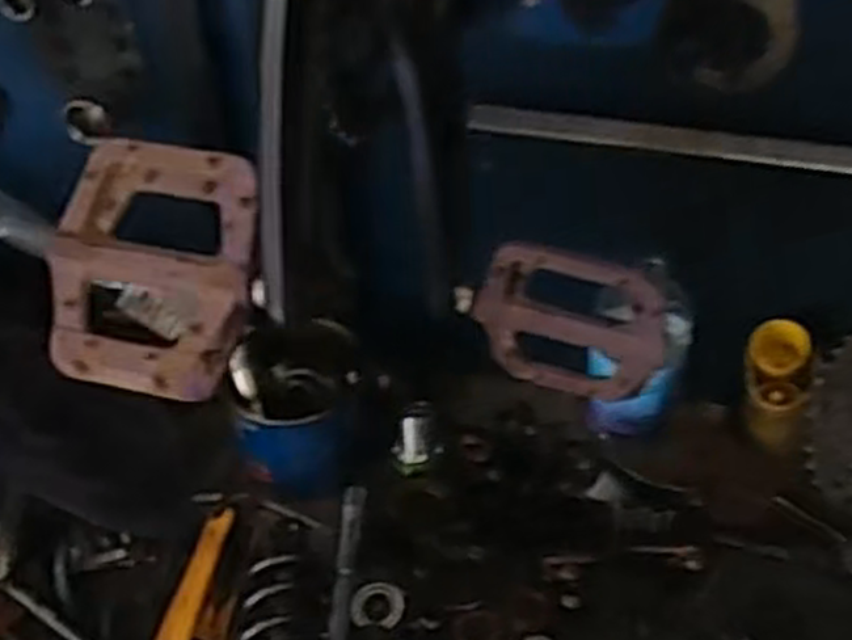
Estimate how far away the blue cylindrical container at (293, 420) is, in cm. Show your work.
Opposite edges: (298, 324), (298, 498)
Actual span ≈ 12.7 cm
Span in pixels = 498 − 324 = 174 px
Focal length ≈ 1040 px
Distance from the camera = focal length × actual span / span in pixels = 1040 × 12.7 / 174 = 75.9 cm
